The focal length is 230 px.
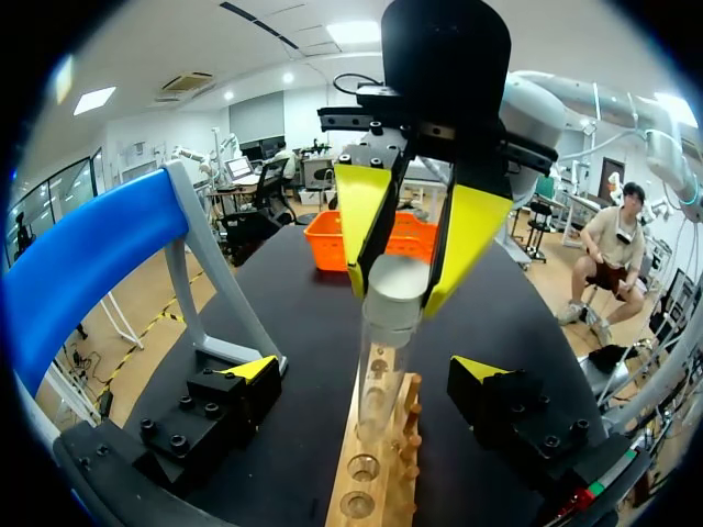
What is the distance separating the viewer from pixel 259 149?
476.5cm

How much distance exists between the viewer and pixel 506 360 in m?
0.281

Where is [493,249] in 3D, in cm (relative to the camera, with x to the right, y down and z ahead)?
(37.8, -7.2, 59.5)

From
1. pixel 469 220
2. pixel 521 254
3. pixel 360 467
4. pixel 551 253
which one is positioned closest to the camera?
pixel 469 220

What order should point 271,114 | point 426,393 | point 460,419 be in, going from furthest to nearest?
1. point 271,114
2. point 426,393
3. point 460,419

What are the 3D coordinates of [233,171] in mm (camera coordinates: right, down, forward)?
(-1186, -947, 1757)

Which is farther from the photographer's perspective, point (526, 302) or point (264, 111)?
point (264, 111)

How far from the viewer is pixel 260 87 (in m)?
3.354

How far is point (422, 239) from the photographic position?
1.827 feet

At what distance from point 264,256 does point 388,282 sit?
0.542m

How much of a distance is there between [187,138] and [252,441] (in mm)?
5738

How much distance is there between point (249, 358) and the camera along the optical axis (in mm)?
279

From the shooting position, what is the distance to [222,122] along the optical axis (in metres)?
4.259

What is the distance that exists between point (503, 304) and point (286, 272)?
1.479 ft

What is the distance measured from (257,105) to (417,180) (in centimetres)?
530.1

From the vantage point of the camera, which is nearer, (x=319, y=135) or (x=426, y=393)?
(x=426, y=393)

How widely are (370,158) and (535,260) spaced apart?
9.374ft

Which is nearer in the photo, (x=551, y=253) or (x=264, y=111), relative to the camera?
(x=551, y=253)

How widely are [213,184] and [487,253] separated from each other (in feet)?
9.216

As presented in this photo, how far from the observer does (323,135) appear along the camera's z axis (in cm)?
451.3

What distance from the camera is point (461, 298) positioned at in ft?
1.347

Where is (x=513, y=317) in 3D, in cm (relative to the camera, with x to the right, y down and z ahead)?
(27.6, 7.9, 35.7)

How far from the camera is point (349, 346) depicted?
321 millimetres
